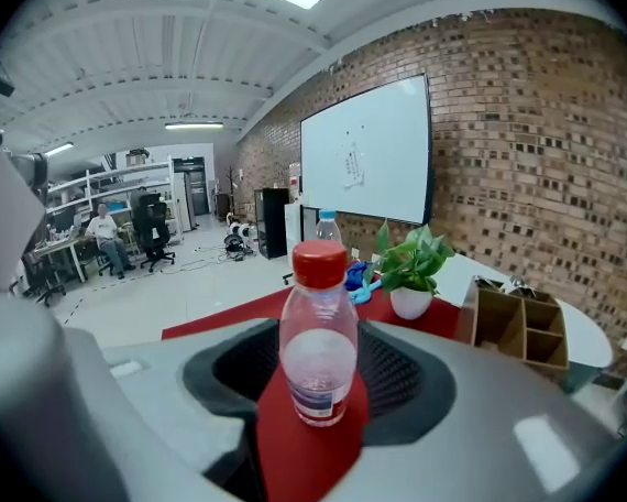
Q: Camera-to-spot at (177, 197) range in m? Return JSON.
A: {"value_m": 3.91}
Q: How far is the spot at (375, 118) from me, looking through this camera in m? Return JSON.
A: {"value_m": 0.86}
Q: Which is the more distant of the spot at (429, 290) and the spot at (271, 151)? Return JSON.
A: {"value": "spot at (271, 151)"}
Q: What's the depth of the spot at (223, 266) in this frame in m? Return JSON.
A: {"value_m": 2.34}
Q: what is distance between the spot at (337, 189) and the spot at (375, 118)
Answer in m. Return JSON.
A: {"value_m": 0.61}
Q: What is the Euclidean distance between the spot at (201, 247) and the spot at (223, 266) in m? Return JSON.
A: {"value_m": 1.23}
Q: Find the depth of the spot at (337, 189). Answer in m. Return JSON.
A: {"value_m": 1.29}
